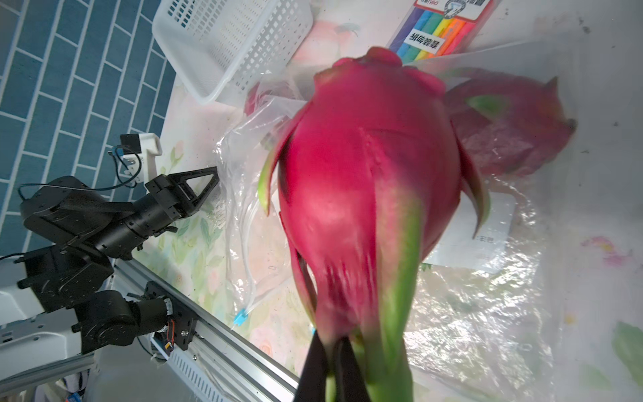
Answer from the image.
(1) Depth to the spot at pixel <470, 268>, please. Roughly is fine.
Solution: 23 cm.
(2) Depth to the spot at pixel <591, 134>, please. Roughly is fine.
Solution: 22 cm.
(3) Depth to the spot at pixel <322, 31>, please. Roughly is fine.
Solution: 41 cm.
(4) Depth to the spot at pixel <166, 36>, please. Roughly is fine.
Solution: 49 cm.
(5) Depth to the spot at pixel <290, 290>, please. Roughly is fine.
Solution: 37 cm.
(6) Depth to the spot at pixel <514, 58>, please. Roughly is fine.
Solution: 26 cm.
